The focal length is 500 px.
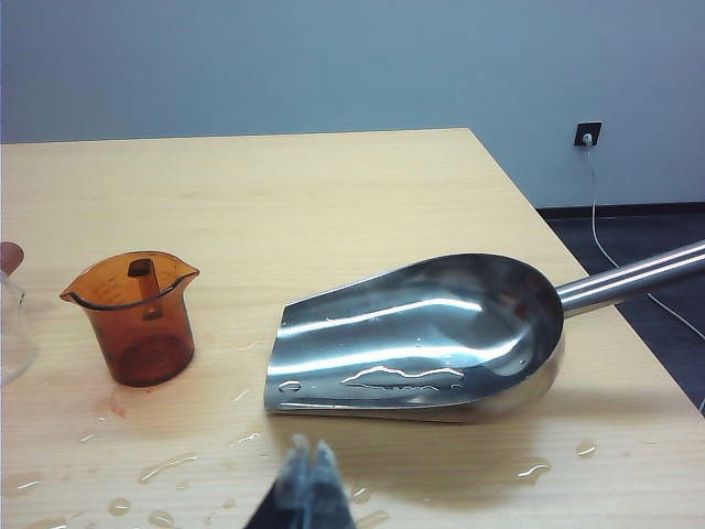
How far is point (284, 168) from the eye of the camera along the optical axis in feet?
1.910

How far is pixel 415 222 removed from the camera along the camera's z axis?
1.522ft

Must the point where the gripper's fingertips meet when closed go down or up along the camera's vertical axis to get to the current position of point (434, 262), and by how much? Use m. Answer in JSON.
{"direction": "up", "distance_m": 0.037}

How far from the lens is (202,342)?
12.80 inches

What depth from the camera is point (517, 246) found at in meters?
0.420

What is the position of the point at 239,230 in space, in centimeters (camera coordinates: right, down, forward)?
(-10.8, -2.9, 45.4)

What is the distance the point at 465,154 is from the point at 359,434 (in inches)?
17.02

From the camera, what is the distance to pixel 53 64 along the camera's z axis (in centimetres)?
144.9

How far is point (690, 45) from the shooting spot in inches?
68.11

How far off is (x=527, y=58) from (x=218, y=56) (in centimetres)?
101.1

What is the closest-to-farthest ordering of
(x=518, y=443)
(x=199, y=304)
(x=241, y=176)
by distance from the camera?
1. (x=518, y=443)
2. (x=199, y=304)
3. (x=241, y=176)

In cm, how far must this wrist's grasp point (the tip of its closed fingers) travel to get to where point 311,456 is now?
16.6

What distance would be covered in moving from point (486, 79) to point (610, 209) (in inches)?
30.88

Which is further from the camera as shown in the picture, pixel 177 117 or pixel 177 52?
pixel 177 117

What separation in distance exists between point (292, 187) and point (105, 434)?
0.324 meters

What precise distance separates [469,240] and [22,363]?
0.336m

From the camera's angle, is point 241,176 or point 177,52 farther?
point 177,52

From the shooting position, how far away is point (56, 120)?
1.540 metres

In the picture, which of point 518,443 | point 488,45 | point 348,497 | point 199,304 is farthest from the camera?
point 488,45

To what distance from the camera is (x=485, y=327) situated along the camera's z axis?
285 mm

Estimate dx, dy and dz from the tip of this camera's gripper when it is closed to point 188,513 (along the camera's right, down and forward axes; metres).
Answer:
(-0.067, 0.075, 0.130)

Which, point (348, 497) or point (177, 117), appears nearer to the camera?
point (348, 497)

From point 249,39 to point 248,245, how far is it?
1.252 m

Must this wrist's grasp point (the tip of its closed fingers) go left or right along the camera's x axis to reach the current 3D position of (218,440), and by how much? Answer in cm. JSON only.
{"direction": "left", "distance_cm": 6.3}

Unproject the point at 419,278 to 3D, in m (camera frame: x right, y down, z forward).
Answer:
(0.038, 0.010, 0.318)

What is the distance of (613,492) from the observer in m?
0.231

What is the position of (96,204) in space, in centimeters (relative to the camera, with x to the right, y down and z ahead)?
(-26.2, -5.8, 50.3)
